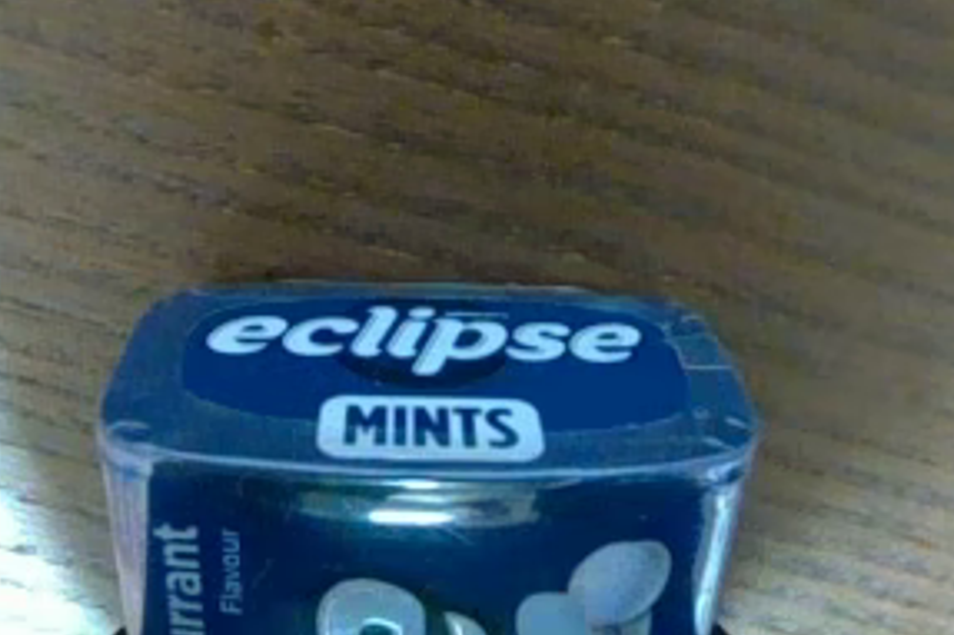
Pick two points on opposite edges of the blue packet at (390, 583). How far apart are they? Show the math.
True size ≈ 3.8 cm
Edge pixels: (121, 583), (719, 583)
Size in pixels = 719 - 121 = 598 px
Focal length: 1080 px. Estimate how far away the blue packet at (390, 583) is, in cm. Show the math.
Distance = focal length × true size / size in pixels = 1080 × 3.8 / 598 = 6.9 cm
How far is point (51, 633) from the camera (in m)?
0.096
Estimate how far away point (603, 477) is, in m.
0.064
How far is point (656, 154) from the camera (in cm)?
7.7
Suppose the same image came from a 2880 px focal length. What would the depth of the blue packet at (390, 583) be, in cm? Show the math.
Distance = focal length × true size / size in pixels = 2880 × 3.8 / 598 = 18.3 cm
